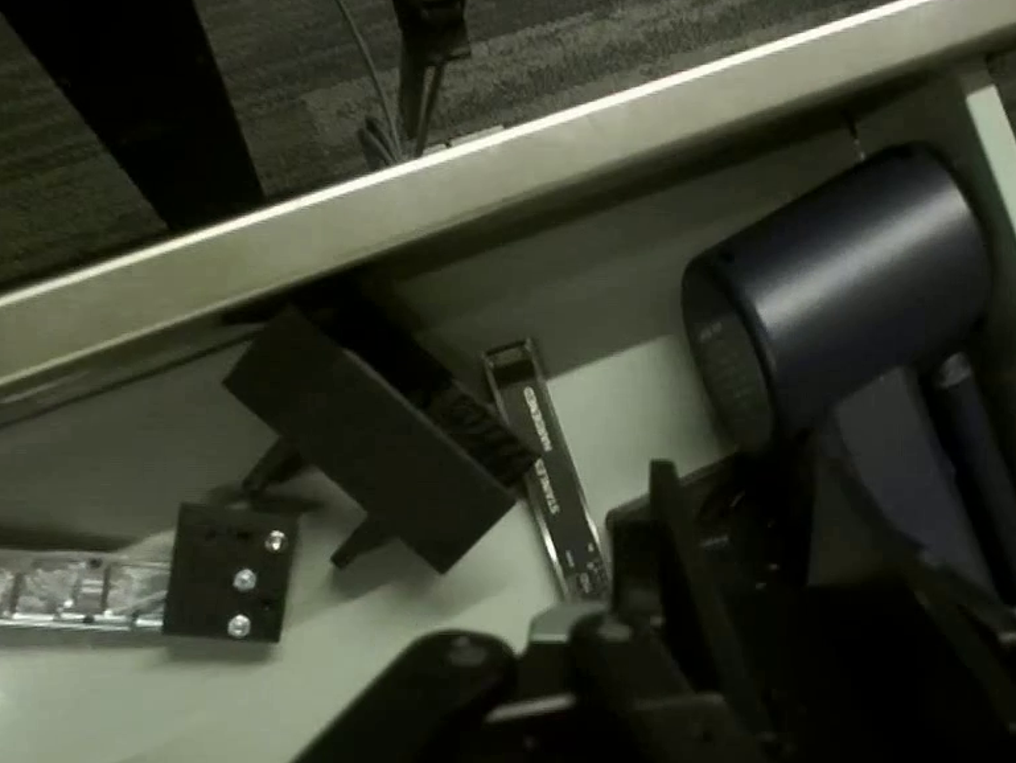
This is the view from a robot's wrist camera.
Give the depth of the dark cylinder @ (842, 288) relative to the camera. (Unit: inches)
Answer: 10.2 inches.
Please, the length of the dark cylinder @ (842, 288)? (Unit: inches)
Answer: 3.4 inches.
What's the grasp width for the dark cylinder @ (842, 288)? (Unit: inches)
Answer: 2.1 inches.
